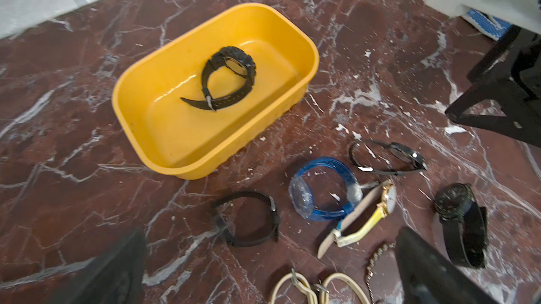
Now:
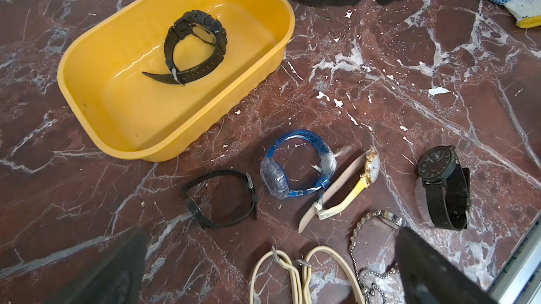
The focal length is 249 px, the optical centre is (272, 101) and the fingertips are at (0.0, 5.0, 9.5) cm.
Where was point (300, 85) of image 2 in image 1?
[321, 116]
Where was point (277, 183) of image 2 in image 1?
[304, 199]
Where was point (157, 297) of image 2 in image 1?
out of view
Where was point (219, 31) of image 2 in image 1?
[250, 65]
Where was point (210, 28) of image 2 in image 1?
[243, 62]
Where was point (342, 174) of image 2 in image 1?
[360, 203]
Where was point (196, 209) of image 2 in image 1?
[223, 225]
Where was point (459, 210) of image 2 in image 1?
[476, 249]
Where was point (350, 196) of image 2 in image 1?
[367, 225]
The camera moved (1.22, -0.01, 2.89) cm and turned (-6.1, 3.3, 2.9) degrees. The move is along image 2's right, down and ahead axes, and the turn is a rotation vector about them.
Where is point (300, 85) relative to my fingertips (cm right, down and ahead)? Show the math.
In image 1: (321, 116)
Lens distortion: small
With the camera's turn undone = (321, 116) rotated by (6.1, -3.3, -2.9) degrees = (306, 87)
Parallax in x = 306 - 300 = 6 px, too small to triangulate
Depth by eye ~ 32.7 cm
Right of the camera = (x - centre x) * depth / focal length = (300 - 272) * 32.7 / 249 = 3.7 cm
Down from the camera = (y - centre y) * depth / focal length = (85 - 101) * 32.7 / 249 = -2.1 cm
Offset = (right, down, depth) - fingertips = (3.7, -2.1, 32.7) - (0.0, 5.0, 9.5) = (3.7, -7.1, 23.2) cm
Would closing now pinch that exact spot? no
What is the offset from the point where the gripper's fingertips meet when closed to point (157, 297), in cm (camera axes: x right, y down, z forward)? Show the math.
In image 1: out of view, so can't triangulate
Depth by eye ~ 23.2 cm
Right of the camera ~ -10.7 cm
Down from the camera ~ 17.3 cm
Offset = (right, down, depth) - fingertips = (-10.7, 17.3, 23.2) - (0.0, 5.0, 9.5) = (-10.7, 12.3, 13.7) cm
Would closing now pinch that exact spot? no
